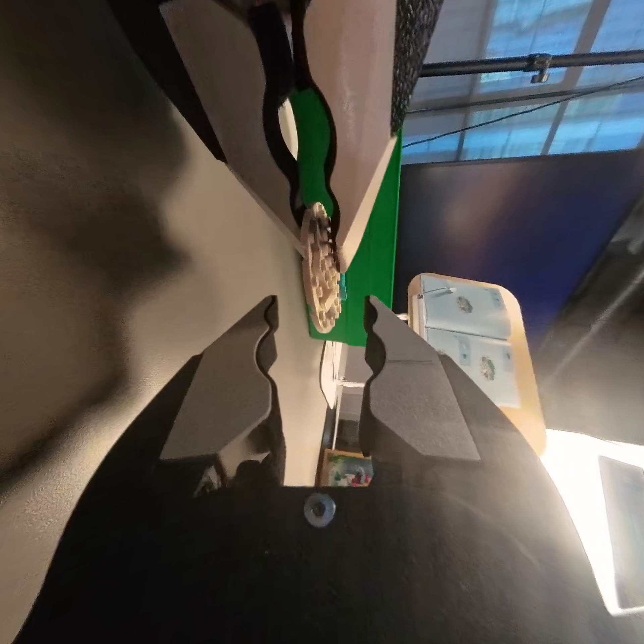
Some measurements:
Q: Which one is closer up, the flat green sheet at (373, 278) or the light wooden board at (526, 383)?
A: the flat green sheet
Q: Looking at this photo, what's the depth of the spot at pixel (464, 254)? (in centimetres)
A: approximately 141.9 cm
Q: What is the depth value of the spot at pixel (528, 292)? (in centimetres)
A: approximately 151.0 cm
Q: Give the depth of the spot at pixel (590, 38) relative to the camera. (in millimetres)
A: approximately 1789 mm
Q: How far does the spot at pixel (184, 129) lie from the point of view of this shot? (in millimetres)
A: approximately 124 mm
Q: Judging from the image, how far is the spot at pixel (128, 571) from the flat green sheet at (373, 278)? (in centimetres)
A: approximately 27.5 cm
